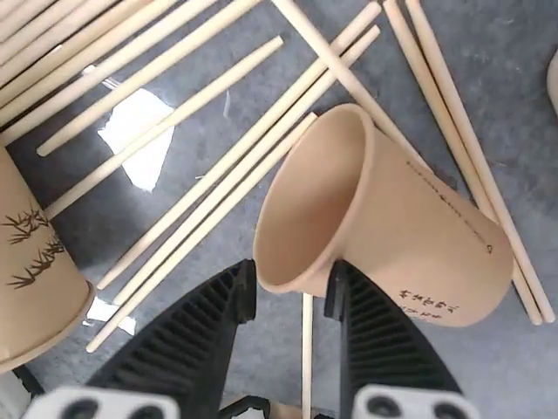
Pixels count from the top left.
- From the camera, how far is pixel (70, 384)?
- The depth is 265 mm.
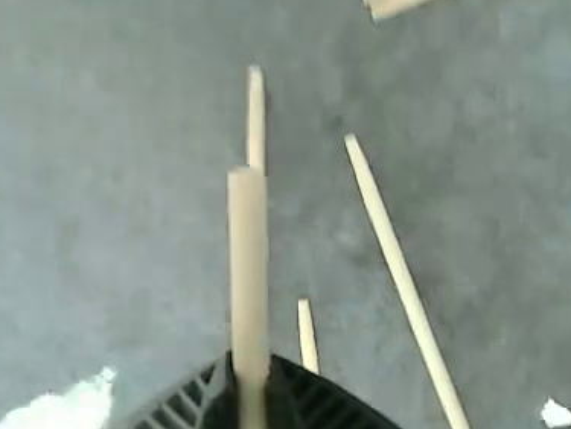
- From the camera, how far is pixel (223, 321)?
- The depth is 226 mm.
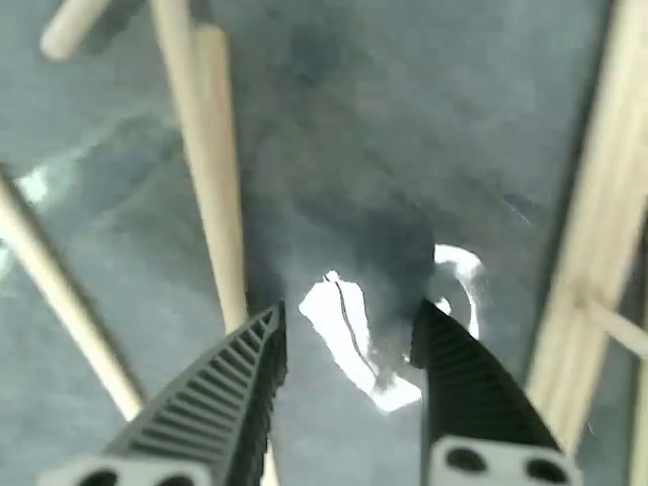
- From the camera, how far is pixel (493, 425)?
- The depth is 83 mm.
